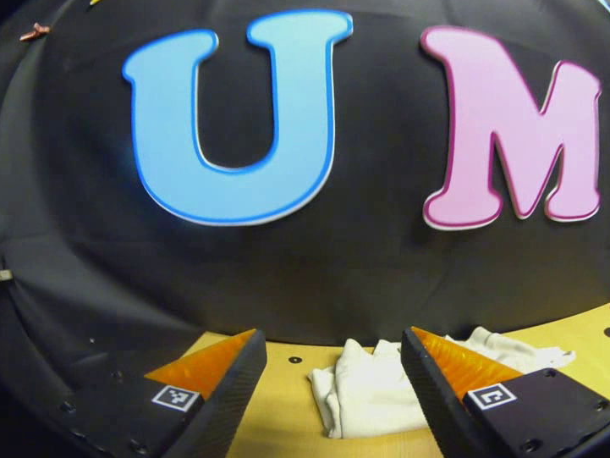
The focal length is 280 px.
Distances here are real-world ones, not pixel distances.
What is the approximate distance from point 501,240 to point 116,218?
0.635 meters

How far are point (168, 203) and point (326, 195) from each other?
0.744ft

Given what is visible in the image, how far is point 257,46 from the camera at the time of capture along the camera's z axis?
0.267m

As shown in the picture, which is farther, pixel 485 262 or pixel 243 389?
pixel 485 262

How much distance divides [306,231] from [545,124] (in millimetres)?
384

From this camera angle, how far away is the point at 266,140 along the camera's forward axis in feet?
1.025

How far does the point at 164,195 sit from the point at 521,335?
0.753 metres

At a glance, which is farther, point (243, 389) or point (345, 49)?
point (345, 49)

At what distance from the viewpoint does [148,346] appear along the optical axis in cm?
53.6

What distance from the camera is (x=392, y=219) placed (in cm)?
33.4

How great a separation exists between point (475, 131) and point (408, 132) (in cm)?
8.9

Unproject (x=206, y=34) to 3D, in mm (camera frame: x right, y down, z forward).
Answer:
(-149, -302, 265)

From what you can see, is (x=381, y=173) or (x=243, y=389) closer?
(x=243, y=389)

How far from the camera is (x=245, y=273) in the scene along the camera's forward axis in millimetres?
421

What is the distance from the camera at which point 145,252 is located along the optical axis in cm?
43.4

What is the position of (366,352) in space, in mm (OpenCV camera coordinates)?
(119, 289, 490)

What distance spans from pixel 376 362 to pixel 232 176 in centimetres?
44.1

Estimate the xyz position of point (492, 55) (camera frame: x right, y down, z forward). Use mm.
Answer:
(237, -254, 214)

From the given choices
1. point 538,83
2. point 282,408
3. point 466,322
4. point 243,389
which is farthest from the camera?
point 466,322

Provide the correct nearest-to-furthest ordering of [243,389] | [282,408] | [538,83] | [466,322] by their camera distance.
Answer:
[243,389] → [538,83] → [282,408] → [466,322]

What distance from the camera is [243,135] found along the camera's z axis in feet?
1.030

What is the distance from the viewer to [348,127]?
0.293 meters

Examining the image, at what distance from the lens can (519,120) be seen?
9.51 inches
